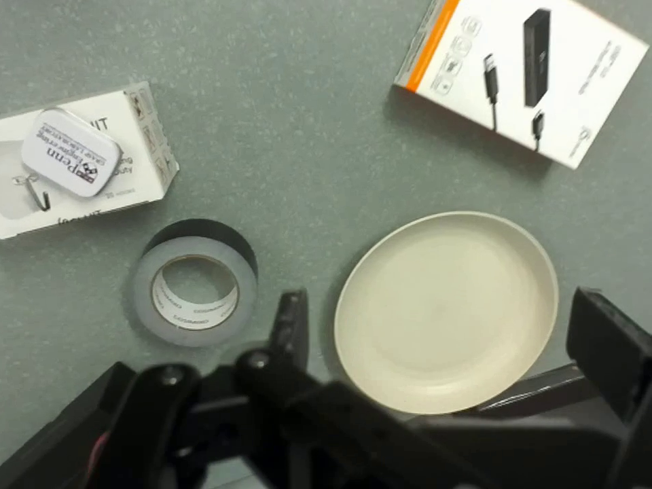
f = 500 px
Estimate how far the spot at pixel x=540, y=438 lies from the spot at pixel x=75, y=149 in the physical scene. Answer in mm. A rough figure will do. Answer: 362
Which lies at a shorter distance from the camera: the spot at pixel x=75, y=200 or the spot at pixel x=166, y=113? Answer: spot at pixel x=75, y=200
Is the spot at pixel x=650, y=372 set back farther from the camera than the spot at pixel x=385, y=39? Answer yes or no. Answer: no
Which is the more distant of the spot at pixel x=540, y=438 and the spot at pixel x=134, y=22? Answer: spot at pixel x=134, y=22
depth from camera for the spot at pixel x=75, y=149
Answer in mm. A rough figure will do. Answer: 361
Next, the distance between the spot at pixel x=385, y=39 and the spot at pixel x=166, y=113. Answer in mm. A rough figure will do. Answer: 215
